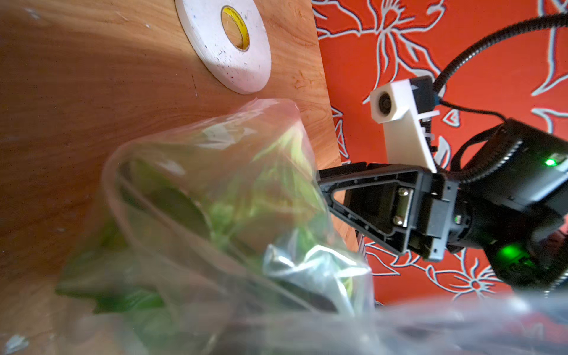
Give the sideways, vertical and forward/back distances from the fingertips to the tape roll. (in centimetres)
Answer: It's 5.0 cm to the left, 8.4 cm up and 17.1 cm forward.
